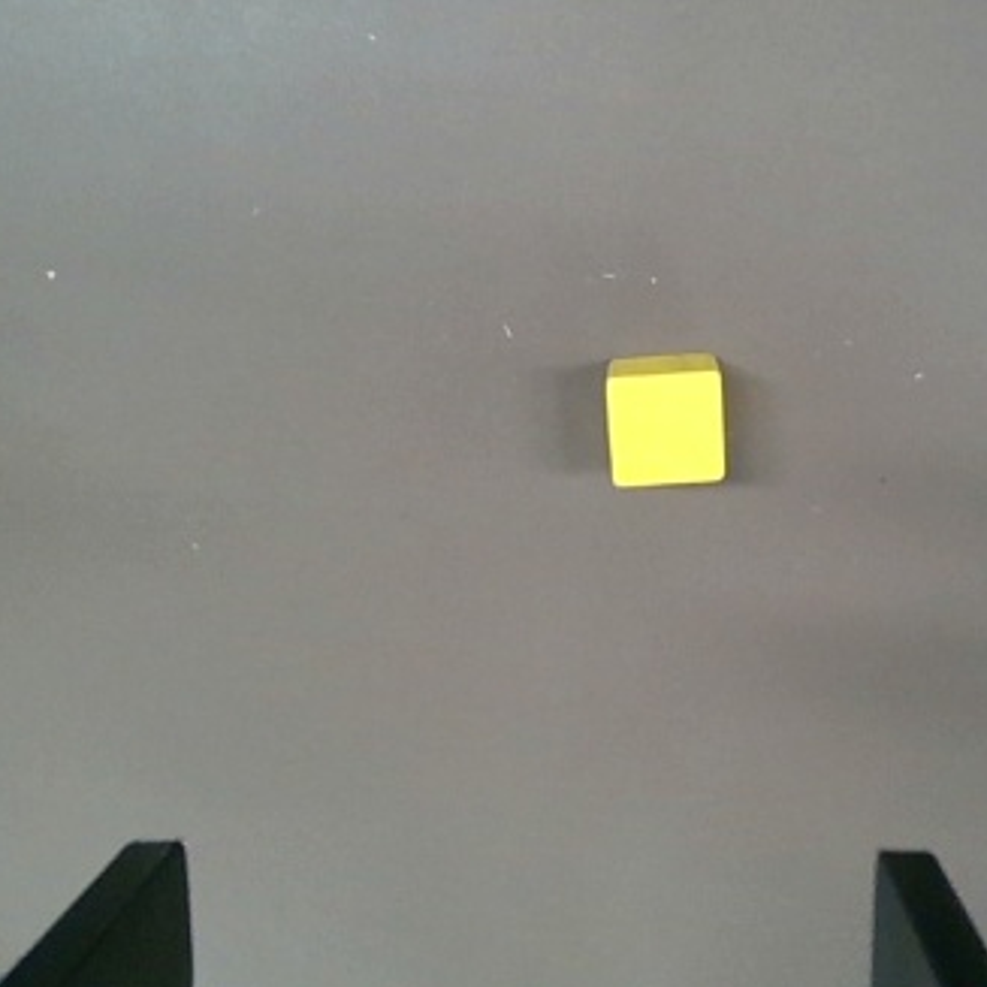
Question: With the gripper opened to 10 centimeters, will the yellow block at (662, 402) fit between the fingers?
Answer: Yes

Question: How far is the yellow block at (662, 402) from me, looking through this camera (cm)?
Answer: Roughly 50 centimeters from the viewpoint.

